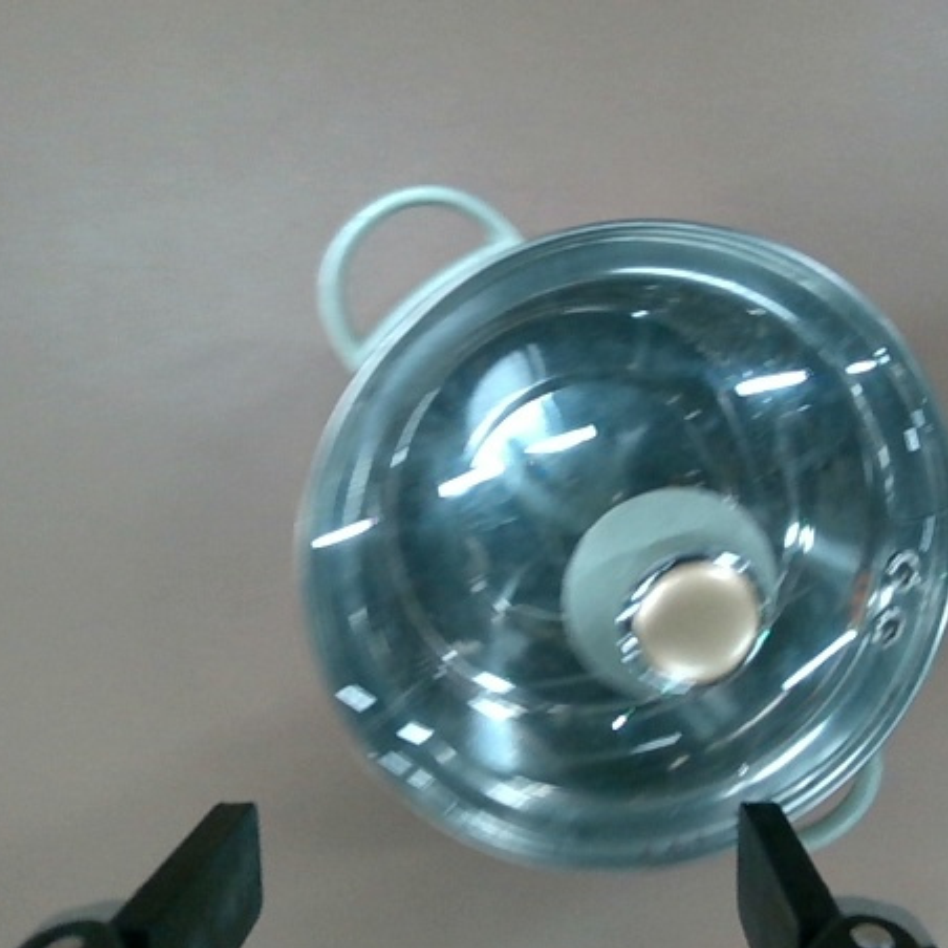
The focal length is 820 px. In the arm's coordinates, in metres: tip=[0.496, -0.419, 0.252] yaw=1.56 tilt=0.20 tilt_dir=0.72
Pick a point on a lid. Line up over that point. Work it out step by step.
Lid: at (632, 519)
Going straight down, the gripper lands at: (461, 516)
Offset right in the image ≈ 0.048 m
Offset up in the image ≈ 0.039 m
Image right, in the arm's axes = (cos(yaw), sin(yaw)) = (cos(1.56), sin(1.56)) = (0.011, 1.000)
Image up, in the arm's axes = (-sin(yaw), cos(yaw)) = (-1.000, 0.011)
Move = offset right × image right + offset up × image up = 0.048 × (0.011, 1.000) + 0.039 × (-1.000, 0.011) = (-0.038, 0.048) m
Target = tip + move = (0.496, -0.419) + (-0.038, 0.048) = (0.458, -0.371) m
Distance to move = √((-0.038)² + 0.048²) = 0.061 m
Lined up to begin with (within 0.02 m)? 0.061 ≥ 0.02, so no
